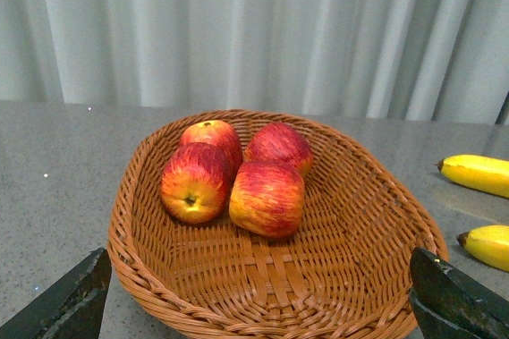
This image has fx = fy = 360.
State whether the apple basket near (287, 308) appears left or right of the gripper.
right
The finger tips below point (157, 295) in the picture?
no
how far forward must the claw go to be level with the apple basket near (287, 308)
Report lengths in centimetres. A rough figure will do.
10cm
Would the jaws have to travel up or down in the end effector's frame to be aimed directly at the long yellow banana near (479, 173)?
down
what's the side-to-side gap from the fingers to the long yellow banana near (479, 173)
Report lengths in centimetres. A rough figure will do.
30cm to the right
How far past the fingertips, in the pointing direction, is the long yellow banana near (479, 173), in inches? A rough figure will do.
12in
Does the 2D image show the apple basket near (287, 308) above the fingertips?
no
